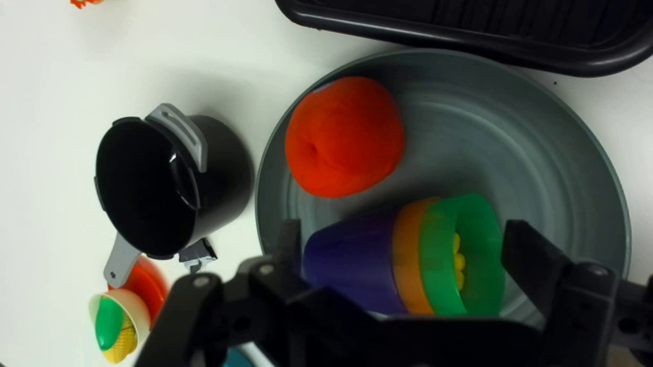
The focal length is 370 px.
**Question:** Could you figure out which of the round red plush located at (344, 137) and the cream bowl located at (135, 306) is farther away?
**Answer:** The cream bowl.

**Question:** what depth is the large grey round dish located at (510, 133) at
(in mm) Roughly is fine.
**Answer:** 235 mm.

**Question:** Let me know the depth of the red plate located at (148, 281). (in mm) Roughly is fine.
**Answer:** 446 mm.

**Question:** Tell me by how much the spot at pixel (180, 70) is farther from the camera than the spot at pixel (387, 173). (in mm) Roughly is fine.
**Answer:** 113 mm.

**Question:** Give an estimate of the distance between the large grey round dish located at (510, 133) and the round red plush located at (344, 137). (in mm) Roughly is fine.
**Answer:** 107 mm.

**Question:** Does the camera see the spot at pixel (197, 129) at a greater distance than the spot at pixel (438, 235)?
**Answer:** Yes.

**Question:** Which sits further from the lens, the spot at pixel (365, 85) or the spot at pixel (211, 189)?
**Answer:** The spot at pixel (211, 189).

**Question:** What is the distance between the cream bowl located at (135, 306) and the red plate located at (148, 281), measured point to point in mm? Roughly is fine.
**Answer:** 30 mm.

